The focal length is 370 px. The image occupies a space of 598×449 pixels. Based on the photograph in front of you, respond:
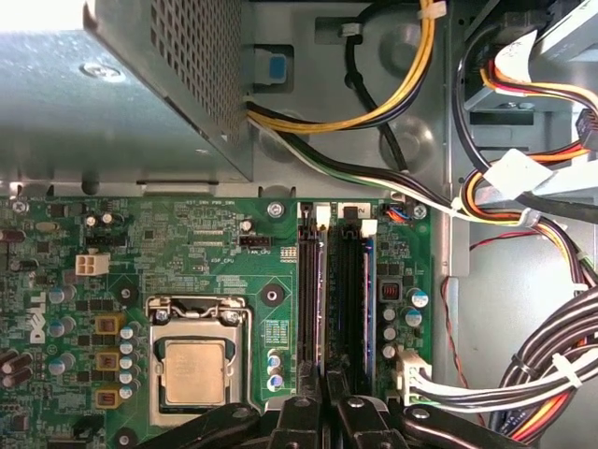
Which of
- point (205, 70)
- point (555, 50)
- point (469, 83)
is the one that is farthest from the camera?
point (469, 83)

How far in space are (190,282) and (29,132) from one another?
0.106 metres

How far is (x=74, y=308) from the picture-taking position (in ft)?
0.623

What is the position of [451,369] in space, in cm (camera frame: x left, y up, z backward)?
(-8.2, -7.4, -19.6)

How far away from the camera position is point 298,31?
201mm

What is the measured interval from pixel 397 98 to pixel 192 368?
0.509ft

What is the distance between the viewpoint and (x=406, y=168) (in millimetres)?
196

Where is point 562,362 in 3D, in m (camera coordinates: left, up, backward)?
(-0.096, -0.048, -0.132)

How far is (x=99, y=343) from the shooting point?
7.38 inches

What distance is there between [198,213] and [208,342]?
2.57 inches

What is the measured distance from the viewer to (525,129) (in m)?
0.193

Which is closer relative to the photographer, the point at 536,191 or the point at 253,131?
the point at 536,191

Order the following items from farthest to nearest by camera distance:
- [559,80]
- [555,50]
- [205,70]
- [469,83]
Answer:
[469,83] → [559,80] → [555,50] → [205,70]

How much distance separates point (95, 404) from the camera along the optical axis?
18.2 centimetres

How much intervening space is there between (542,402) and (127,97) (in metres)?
0.165

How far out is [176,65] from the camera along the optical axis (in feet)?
0.264

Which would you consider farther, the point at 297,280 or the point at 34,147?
the point at 297,280

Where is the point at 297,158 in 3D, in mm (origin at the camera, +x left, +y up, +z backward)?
(0, 38, -199)

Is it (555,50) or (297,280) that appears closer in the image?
(555,50)

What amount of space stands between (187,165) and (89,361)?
0.396 feet

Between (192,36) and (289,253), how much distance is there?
11.7cm

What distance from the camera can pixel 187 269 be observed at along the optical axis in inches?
7.47

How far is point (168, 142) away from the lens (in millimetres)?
111
